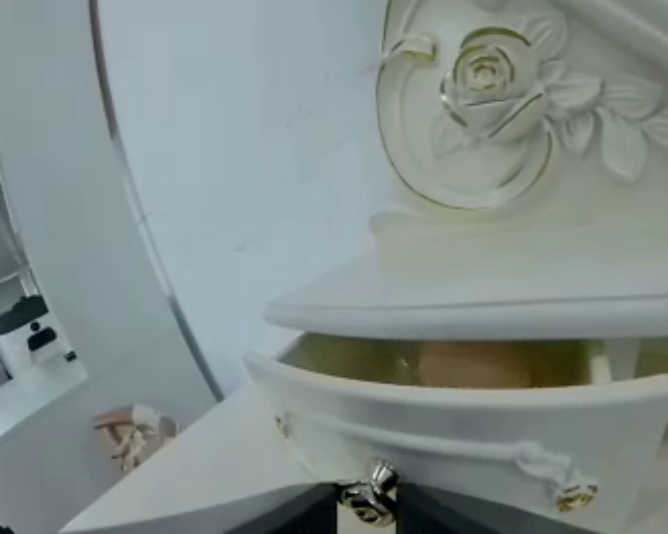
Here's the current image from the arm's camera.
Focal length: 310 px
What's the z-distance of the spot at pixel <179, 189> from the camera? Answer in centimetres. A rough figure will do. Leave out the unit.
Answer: 59
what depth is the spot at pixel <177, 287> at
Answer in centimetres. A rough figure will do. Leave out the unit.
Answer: 74
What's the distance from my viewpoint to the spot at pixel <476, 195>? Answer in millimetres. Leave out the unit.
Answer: 221
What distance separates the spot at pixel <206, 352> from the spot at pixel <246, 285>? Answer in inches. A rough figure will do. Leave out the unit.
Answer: 13
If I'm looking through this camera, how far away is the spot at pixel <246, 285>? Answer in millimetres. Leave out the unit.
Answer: 543
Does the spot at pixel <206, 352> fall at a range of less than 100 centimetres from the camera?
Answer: Yes.
